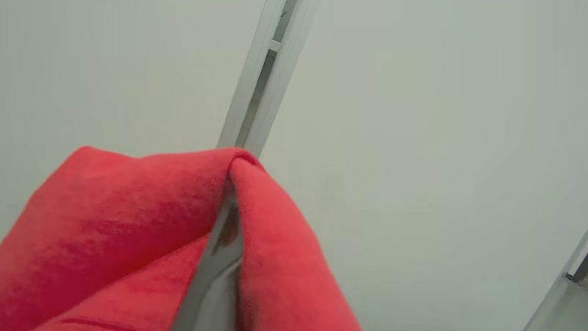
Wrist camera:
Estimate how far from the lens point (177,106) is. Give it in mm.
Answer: 607 millimetres.
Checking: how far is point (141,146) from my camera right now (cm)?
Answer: I'd say 60.1 centimetres.
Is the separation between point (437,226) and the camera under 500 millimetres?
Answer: no
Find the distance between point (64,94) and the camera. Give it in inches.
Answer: Roughly 21.1 inches from the viewpoint.
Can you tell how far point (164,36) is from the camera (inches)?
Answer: Its depth is about 22.3 inches.
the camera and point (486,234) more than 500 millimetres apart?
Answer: yes
